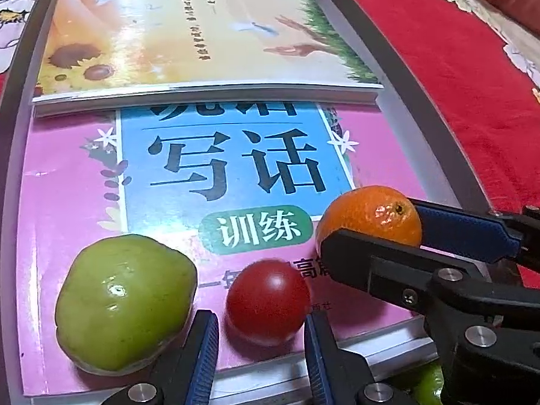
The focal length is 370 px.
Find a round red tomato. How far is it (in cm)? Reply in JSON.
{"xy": [270, 302], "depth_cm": 11.5}
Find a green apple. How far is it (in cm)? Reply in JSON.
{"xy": [126, 293], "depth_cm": 9.9}
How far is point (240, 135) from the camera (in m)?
0.18
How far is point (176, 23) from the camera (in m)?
0.21
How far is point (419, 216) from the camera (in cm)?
13.4
